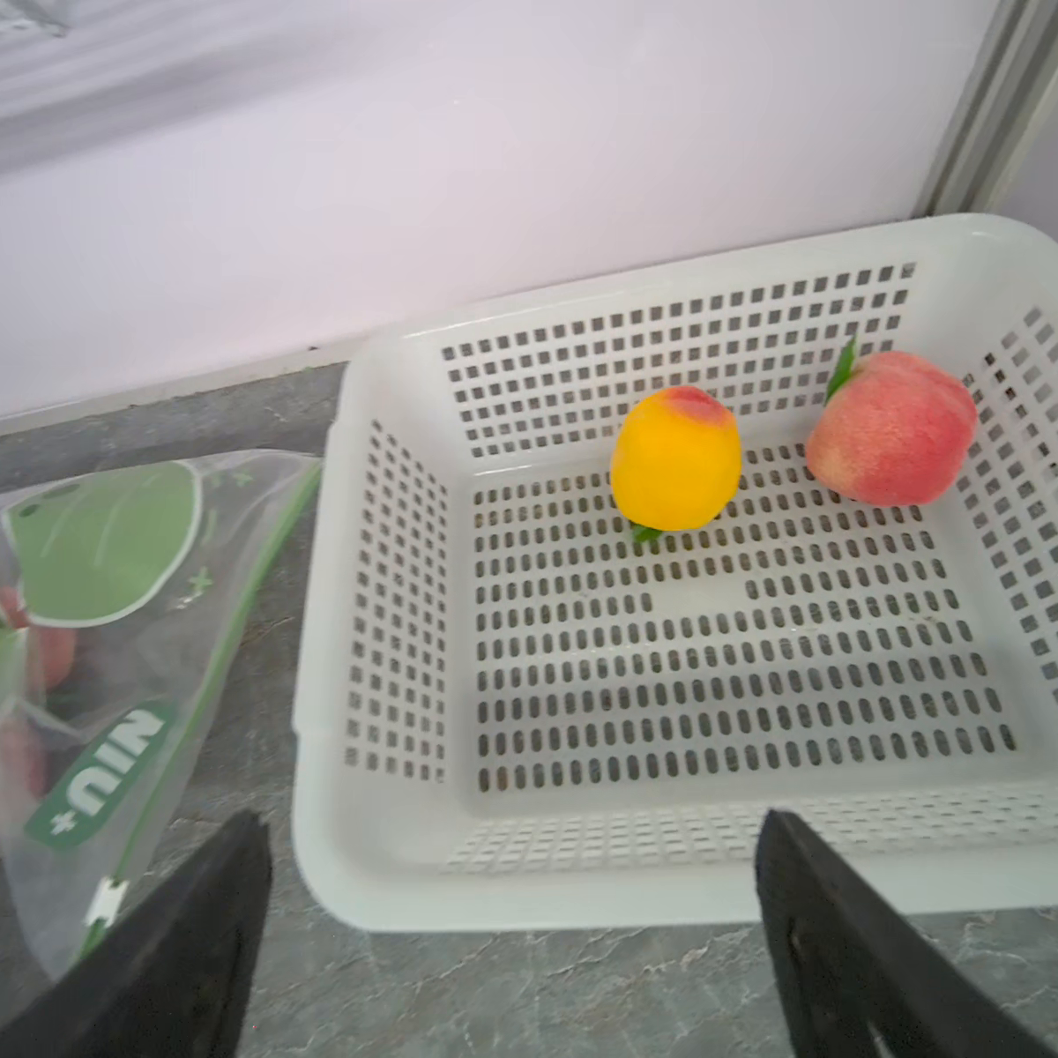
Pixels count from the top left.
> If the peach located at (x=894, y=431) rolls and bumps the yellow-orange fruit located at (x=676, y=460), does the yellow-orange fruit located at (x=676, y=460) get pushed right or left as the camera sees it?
left
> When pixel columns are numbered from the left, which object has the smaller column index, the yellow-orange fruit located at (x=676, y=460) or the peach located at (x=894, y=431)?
the yellow-orange fruit
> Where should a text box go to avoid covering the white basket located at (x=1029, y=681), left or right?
left
